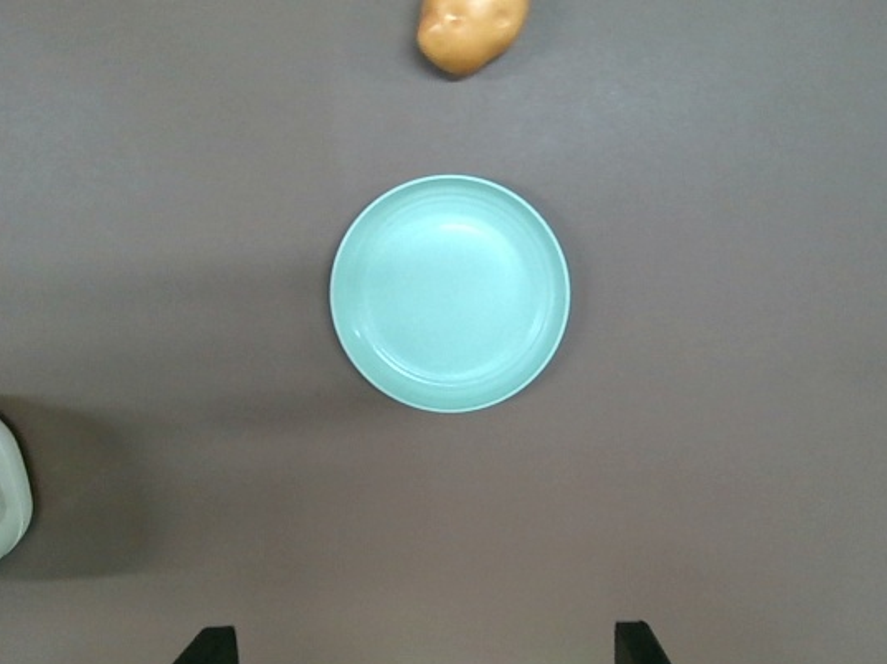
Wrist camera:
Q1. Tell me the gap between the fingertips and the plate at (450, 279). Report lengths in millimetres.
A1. 414 millimetres

